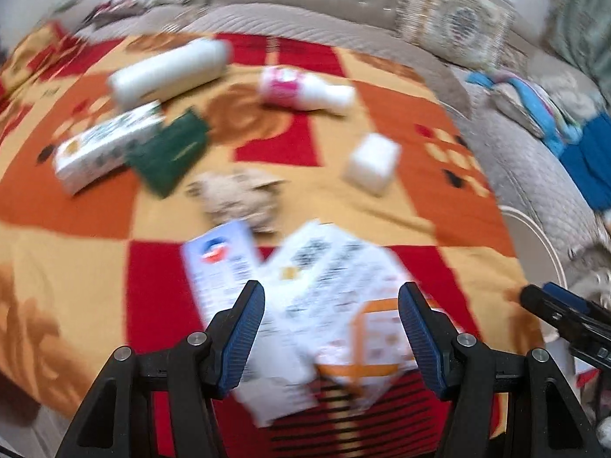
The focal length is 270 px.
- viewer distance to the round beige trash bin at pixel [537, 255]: 0.45 metres
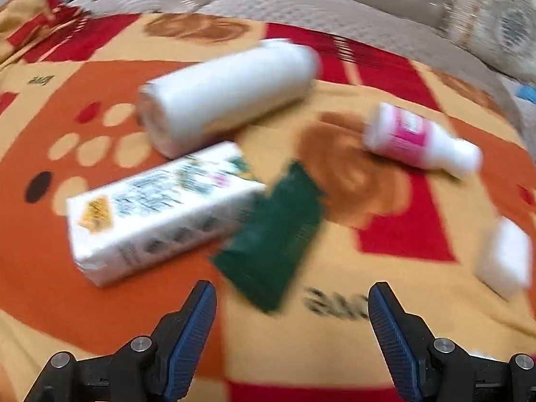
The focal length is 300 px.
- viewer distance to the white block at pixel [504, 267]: 0.18 metres
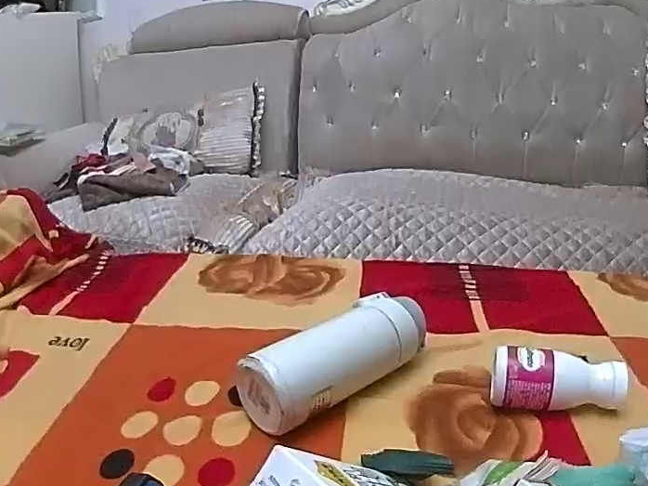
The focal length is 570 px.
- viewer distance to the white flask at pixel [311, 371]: 0.42 metres
